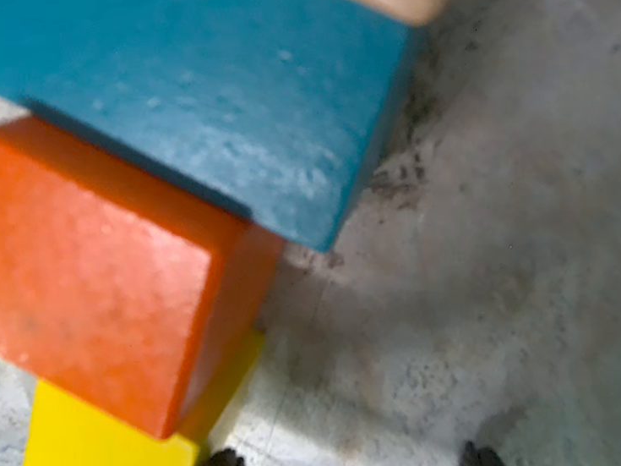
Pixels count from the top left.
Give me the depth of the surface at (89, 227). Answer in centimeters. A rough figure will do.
Depth: 7 cm.

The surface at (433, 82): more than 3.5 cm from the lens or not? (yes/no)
Yes.

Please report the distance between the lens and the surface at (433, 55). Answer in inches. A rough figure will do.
About 3 in from the camera.

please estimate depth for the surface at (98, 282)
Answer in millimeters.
68 mm.

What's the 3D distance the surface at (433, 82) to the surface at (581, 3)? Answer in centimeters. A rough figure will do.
Roughly 2 cm.

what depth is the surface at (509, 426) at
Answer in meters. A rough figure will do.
It's 0.09 m away.

